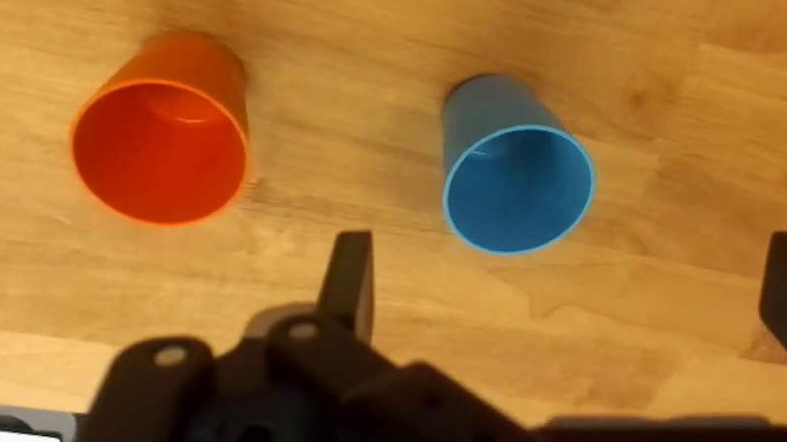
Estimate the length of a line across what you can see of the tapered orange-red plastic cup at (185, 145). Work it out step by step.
True size ≈ 7.9 cm
Edge pixels: (114, 74), (235, 195)
Size in the image = √((235 − 114)² + (195 − 74)²) = 171 px
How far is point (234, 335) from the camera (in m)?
0.502
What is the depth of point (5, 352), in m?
0.486
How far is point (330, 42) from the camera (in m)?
0.398
